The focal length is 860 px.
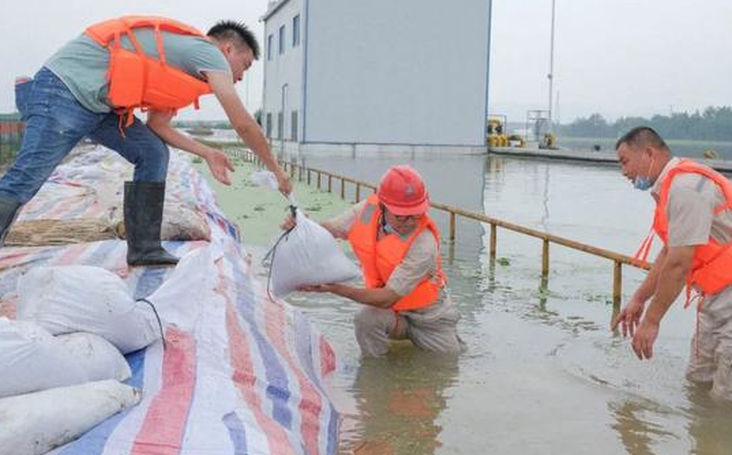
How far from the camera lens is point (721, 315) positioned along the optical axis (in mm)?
4304

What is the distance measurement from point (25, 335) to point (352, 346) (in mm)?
3153

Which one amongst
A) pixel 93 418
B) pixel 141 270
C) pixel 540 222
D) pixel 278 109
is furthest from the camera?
pixel 278 109

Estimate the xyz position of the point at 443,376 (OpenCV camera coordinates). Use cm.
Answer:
(44, 85, 488)

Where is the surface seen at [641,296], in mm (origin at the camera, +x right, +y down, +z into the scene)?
(1428, 357, 4459)

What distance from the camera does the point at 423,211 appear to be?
4.61 meters

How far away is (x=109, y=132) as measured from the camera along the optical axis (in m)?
4.37

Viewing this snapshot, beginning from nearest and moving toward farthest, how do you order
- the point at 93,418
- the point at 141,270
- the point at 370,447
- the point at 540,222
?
the point at 93,418 < the point at 370,447 < the point at 141,270 < the point at 540,222

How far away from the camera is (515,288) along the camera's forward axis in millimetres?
7897

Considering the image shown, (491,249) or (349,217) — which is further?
(491,249)

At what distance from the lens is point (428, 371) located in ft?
16.2

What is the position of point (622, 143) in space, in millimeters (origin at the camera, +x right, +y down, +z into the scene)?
(1305, -427, 4376)

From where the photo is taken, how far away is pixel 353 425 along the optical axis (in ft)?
13.3

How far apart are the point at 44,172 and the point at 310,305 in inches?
122

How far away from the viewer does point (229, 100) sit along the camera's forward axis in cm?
399

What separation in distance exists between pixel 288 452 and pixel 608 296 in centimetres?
561

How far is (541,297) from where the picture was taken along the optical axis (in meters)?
7.49

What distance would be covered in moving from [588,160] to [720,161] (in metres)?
5.42

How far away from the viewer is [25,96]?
13.3ft

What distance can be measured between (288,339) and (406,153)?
3051 centimetres

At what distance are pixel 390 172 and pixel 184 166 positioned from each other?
10136 mm

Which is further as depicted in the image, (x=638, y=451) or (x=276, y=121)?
(x=276, y=121)

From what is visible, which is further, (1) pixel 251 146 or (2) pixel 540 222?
(2) pixel 540 222
